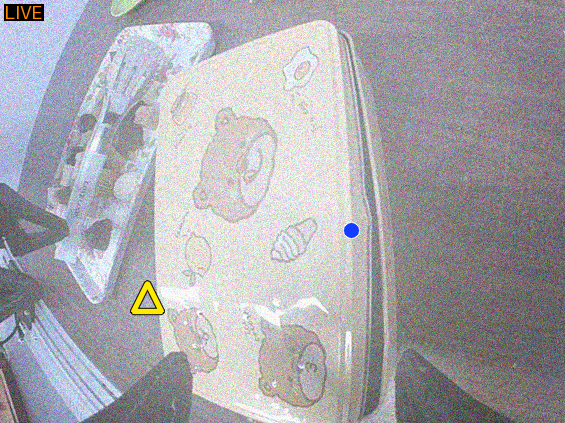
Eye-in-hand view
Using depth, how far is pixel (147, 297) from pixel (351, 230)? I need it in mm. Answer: 206
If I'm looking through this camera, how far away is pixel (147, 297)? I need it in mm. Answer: 235
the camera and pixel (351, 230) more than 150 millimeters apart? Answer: no
